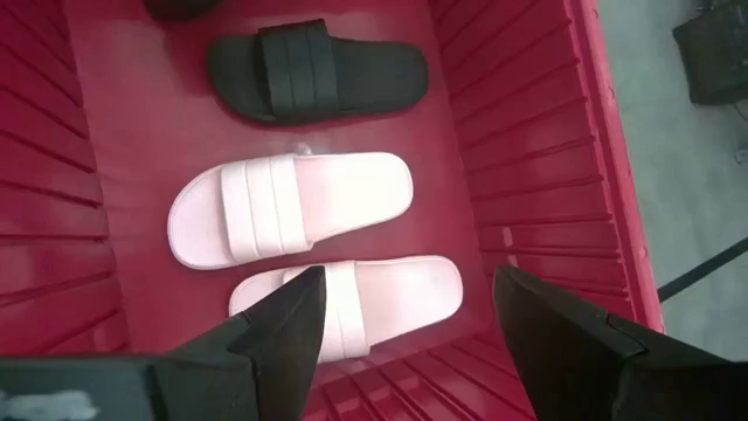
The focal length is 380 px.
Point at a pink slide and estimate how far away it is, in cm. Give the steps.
Pixel: (263, 205)
Edges: (168, 227), (410, 178)
Size in the image = sqrt((410 - 168)**2 + (227 - 178)**2) = 247 px
True size ~ 25.0 cm
Distance = focal length * true size / size in the image = 380 * 25.0 / 247 = 38.5 cm
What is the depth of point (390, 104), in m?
0.439
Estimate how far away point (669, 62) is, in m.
1.946
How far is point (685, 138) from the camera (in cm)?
195.1
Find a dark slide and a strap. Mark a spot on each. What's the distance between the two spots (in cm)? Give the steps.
Dark slide: pixel (295, 76), depth ~ 38.1 cm
Strap: pixel (297, 42), depth ~ 38.5 cm
Difference across the image ~ 3.6 cm
Depth difference = 38.5 - 38.1 = 0.4 cm
Straight-line distance = sqrt(difference across the image**2 + depth difference**2) = sqrt(3.6**2 + 0.4**2) = 3.6 cm
